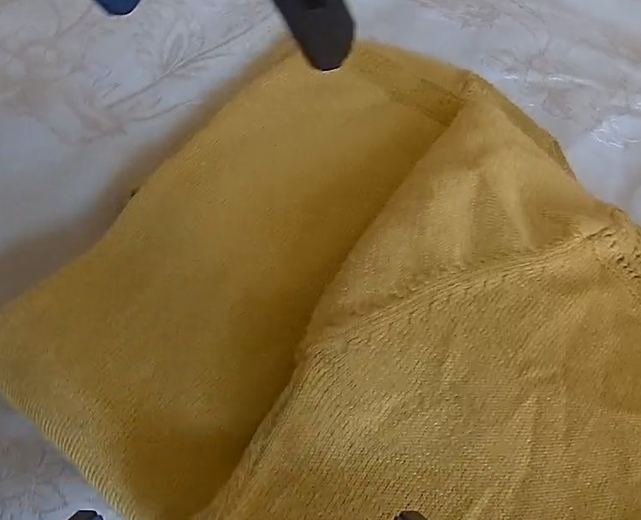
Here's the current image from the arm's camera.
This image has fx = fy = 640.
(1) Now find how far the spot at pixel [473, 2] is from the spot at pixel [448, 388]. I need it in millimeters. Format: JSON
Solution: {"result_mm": 272}
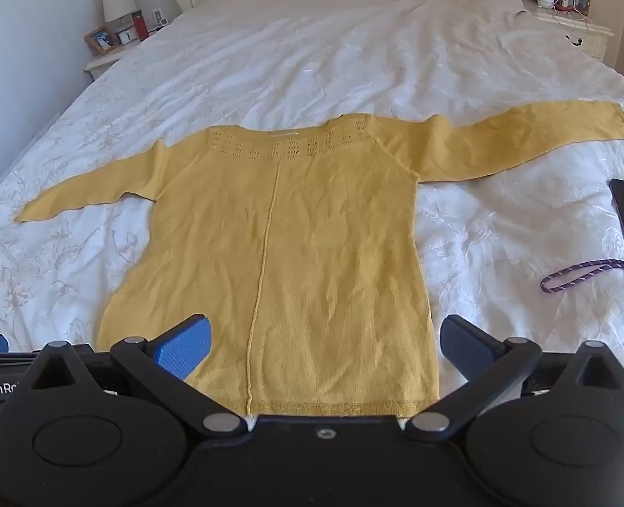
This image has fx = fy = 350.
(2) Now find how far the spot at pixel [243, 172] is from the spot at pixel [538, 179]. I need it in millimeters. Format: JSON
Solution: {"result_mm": 432}
